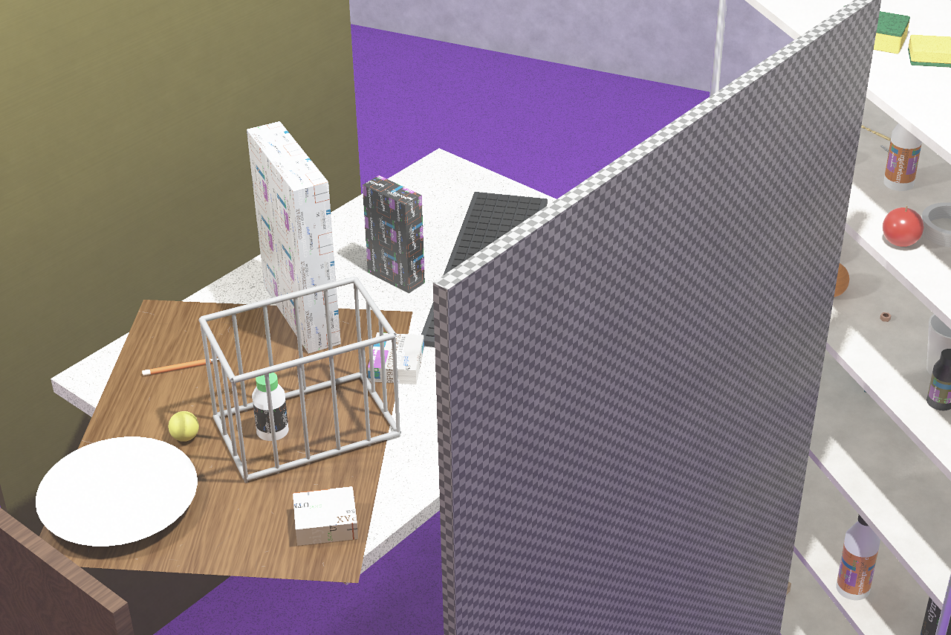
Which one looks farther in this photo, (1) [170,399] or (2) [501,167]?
(2) [501,167]

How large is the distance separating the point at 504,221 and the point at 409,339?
0.373m

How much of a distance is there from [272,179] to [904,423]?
1.078 meters

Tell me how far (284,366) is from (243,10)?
0.856 meters

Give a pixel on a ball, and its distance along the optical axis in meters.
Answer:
(183, 426), 2.169 meters

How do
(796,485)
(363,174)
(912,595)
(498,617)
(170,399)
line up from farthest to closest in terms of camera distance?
(363,174) > (912,595) > (796,485) > (170,399) > (498,617)

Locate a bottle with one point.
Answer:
[264,410]

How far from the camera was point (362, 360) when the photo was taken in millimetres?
2093

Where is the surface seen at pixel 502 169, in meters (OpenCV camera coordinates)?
(0.080, -0.436, 4.559)

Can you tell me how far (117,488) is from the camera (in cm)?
211.4

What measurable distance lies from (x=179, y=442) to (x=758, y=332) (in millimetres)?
846

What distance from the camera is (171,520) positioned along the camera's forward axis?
6.688 ft

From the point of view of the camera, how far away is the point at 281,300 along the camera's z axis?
216.2 cm

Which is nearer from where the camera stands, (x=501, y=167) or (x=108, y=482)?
(x=108, y=482)

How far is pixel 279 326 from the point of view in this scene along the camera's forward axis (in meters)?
2.414

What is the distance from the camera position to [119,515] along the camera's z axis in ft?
6.794

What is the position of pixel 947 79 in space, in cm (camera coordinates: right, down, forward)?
(72.9, -36.6, 237.8)

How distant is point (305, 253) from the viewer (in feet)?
7.383

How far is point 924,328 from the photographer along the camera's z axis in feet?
8.795
